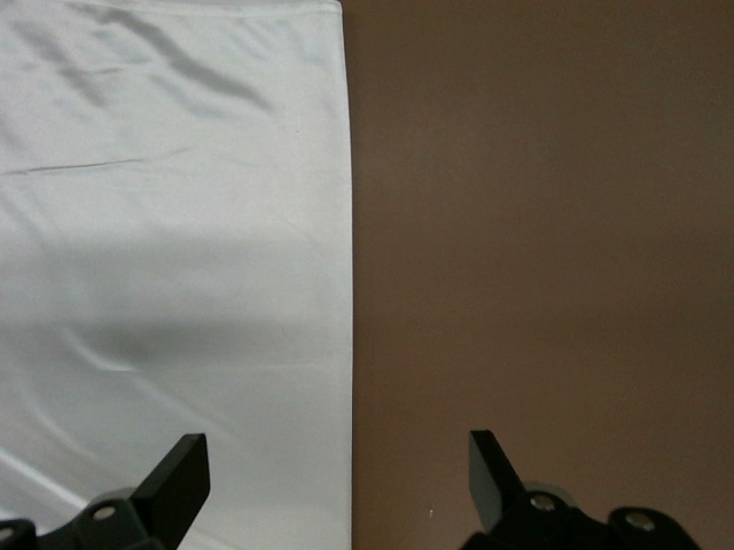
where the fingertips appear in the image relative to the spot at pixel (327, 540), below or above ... above
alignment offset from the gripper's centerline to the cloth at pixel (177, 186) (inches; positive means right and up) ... [-6.5, 4.5]
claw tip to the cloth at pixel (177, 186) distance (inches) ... 13.0
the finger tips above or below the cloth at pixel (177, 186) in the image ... below
